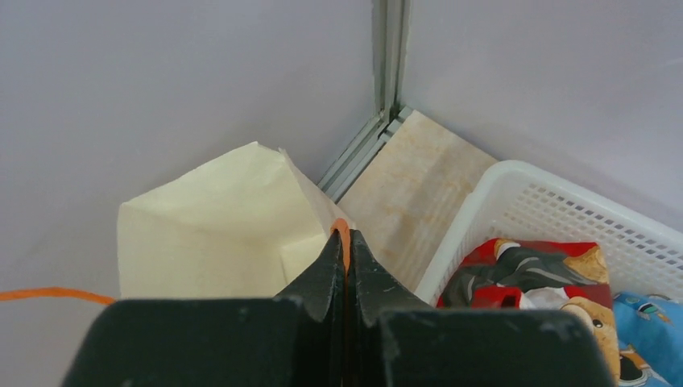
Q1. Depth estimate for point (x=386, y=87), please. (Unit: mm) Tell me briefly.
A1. The distance from the camera to point (x=386, y=87) is 509 mm.

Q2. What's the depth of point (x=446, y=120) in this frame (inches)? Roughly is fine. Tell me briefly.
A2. The range from the camera to point (x=446, y=120) is 20 in.

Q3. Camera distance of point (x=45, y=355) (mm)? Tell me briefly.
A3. Looking through the camera, point (x=45, y=355) is about 287 mm away.

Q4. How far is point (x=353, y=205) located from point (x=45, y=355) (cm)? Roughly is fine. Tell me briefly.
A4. In the real scene, point (x=353, y=205) and point (x=45, y=355) are separated by 35 cm, point to point.

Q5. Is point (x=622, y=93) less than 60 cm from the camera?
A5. Yes

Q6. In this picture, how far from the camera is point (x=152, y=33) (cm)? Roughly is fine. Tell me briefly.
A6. The distance between the lens and point (x=152, y=33) is 20 cm.

